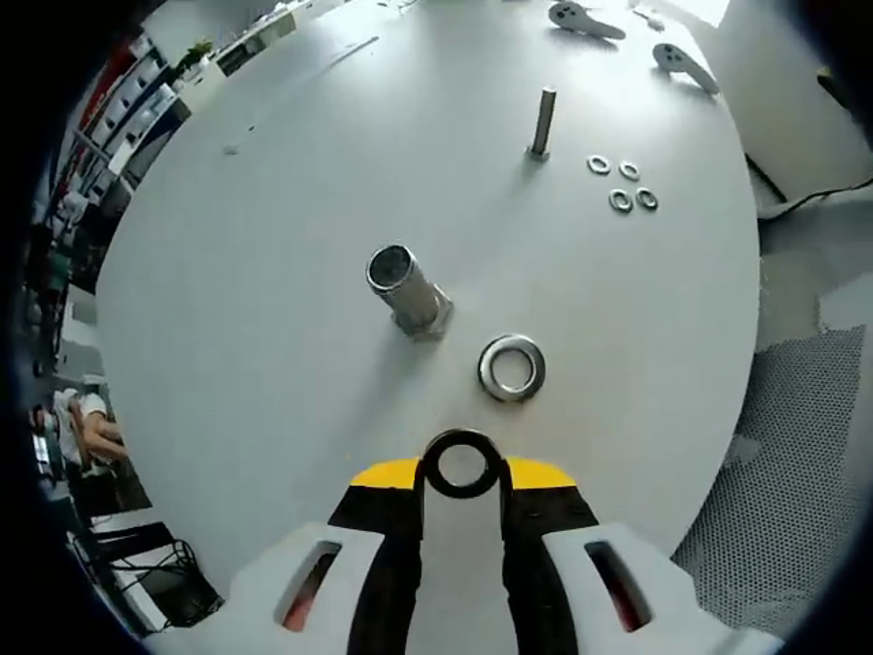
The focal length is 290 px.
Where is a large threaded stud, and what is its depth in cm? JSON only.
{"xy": [407, 289], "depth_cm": 10.0}
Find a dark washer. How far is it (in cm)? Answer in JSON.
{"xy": [461, 464], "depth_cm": 14.1}
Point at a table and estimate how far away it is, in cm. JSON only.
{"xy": [273, 273], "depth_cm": 17.4}
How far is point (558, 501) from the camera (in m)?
0.066
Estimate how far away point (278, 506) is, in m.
0.141
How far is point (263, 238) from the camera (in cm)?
18.2
